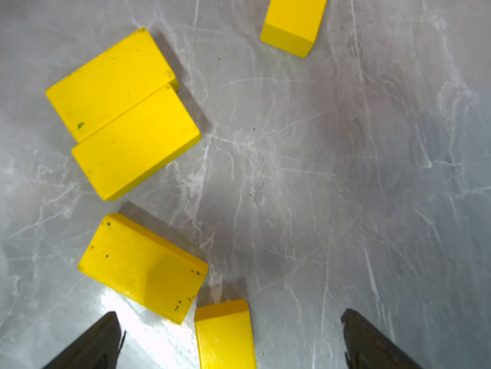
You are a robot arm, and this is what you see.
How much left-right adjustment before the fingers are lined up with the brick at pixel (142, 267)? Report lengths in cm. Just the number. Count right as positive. -4.7
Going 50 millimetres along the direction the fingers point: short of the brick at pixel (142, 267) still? No
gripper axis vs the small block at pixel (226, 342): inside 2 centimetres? No
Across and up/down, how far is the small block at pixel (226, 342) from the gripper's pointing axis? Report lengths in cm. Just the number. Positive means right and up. (-0.4, -3.0)
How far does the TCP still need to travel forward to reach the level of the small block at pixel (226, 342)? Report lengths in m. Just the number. 0.012
